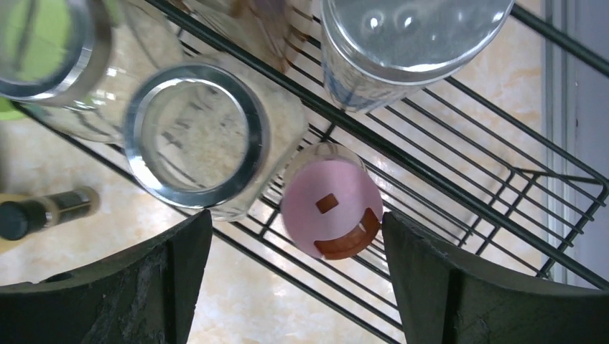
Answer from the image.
depth to the spot at (424, 322) (mm): 98
distance from camera to the spot at (137, 50) (mm): 167
the spot at (498, 26) depth value (mm): 89
